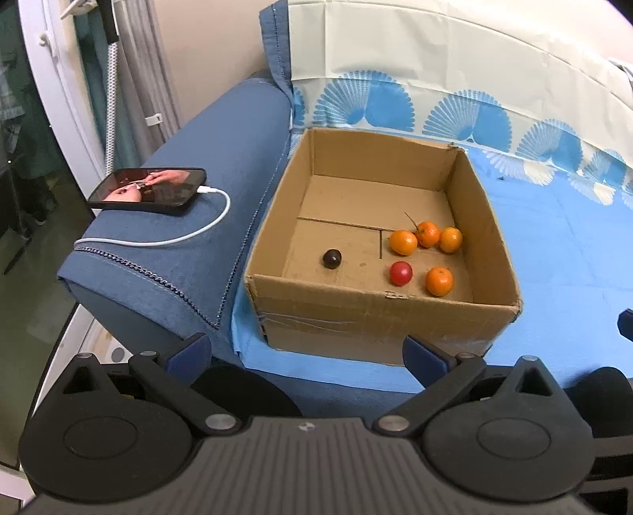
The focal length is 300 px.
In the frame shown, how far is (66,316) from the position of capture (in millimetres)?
784

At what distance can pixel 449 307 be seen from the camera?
0.802 feet

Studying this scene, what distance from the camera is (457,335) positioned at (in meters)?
0.273

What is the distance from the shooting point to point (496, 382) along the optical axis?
7.8 cm

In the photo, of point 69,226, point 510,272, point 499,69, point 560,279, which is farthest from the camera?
point 69,226

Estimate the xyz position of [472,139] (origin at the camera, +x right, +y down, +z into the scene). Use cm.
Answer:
(44.2, -34.3, 65.7)

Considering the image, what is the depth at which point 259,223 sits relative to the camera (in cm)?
46.6

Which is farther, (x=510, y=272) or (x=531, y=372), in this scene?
(x=510, y=272)

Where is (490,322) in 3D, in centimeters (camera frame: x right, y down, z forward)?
(18.0, 5.6, 25.0)

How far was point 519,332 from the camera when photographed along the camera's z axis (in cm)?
34.5

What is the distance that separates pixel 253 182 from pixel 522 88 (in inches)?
29.67

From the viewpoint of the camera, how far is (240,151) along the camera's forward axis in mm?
430

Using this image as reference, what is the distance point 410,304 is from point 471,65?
688 millimetres

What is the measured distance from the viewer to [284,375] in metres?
0.340

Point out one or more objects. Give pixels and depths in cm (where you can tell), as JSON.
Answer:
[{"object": "red fruit", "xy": [400, 273], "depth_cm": 36.6}, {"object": "dark fruit", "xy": [332, 258], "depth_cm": 39.1}, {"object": "blue-sheeted sofa seat", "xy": [573, 253]}, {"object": "phone", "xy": [148, 190], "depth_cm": 30.7}, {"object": "cardboard box", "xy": [379, 321], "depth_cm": 27.8}, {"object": "armrest", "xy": [190, 245], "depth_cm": 29.7}]

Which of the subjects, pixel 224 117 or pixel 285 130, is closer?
pixel 224 117

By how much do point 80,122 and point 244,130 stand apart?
0.746 m

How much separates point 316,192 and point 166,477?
503 millimetres
